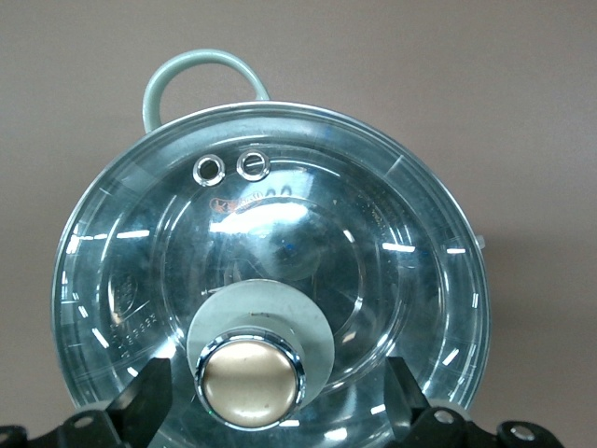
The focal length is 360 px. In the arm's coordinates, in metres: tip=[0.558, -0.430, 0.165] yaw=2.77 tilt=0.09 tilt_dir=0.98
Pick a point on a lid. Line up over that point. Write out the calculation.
Lid: at (129, 277)
Where the gripper would land: (278, 364)
Offset right in the picture ≈ -0.095 m
Offset up in the picture ≈ 0.024 m
Picture right, in the arm's axes = (cos(yaw), sin(yaw)) = (cos(2.77), sin(2.77)) = (-0.932, 0.363)
Picture up, in the arm's axes = (-sin(yaw), cos(yaw)) = (-0.363, -0.932)
Move = offset right × picture right + offset up × picture up = -0.095 × (-0.932, 0.363) + 0.024 × (-0.363, -0.932) = (0.080, -0.057) m
New position = tip + move = (0.558, -0.430) + (0.080, -0.057) = (0.638, -0.487) m
Distance to move = √(0.080² + (-0.057)²) = 0.098 m
Lined up already (within 0.02 m)? 0.098 ≥ 0.02, so no
